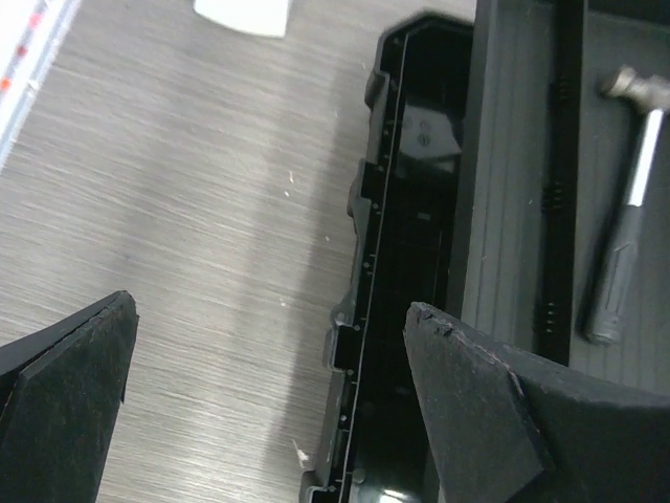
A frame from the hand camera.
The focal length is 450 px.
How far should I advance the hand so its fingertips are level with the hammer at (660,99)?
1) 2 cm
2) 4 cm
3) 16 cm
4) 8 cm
3) 16 cm
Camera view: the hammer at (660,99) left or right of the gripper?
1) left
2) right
2) right
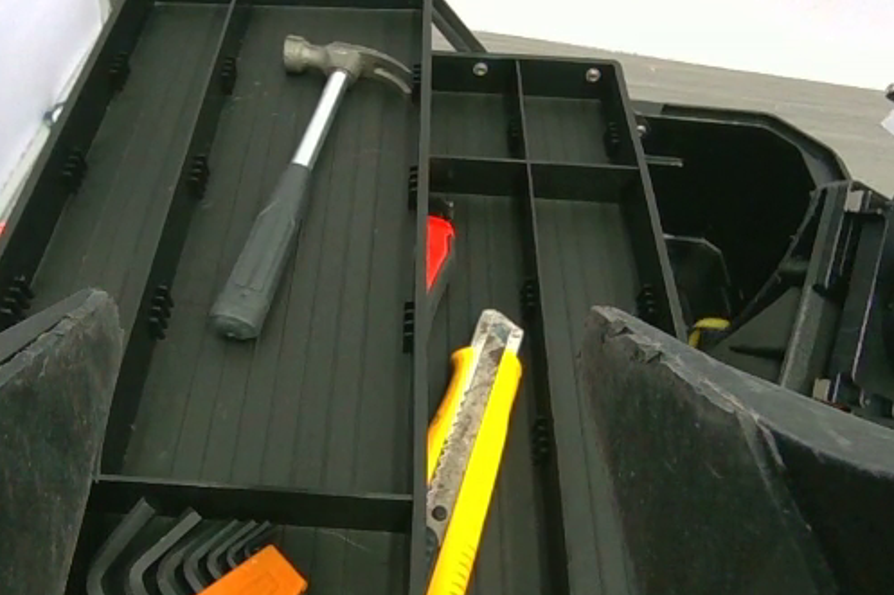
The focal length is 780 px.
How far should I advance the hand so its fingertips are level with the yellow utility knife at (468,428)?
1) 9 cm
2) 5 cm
2) 5 cm
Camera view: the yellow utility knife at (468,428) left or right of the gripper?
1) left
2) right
2) right
